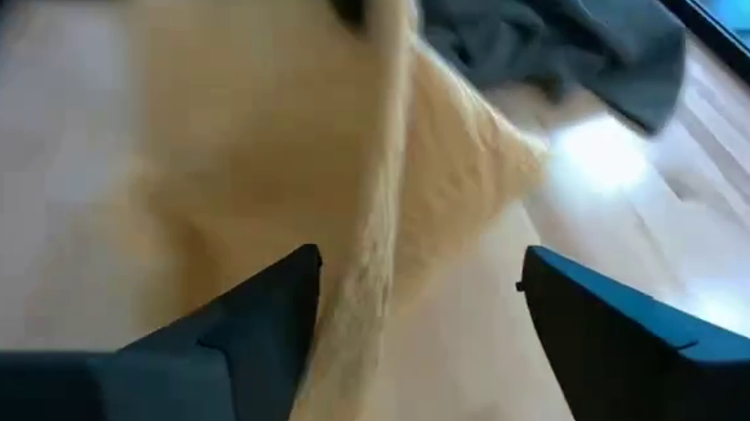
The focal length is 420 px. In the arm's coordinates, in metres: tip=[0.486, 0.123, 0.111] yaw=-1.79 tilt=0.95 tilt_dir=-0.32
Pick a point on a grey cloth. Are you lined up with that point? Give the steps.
Grey cloth: at (555, 27)
Where the gripper would land if lowered straight down: (382, 375)
Gap right in the image ≈ 0.149 m
Gap up in the image ≈ 0.296 m
Image right, in the arm's axes = (cos(yaw), sin(yaw)) = (cos(-1.79), sin(-1.79)) = (-0.217, -0.976)
Image up, in the arm's axes = (-sin(yaw), cos(yaw)) = (0.976, -0.217)
Move = gap right × image right + gap up × image up = 0.149 × (-0.217, -0.976) + 0.296 × (0.976, -0.217) = (0.257, -0.210) m
New position = tip + move = (0.486, 0.123) + (0.257, -0.210) = (0.743, -0.087) m
Length of the move = √(0.257² + (-0.210)²) = 0.332 m
Lined up (within 0.02 m)? 0.332 ≥ 0.02, so no
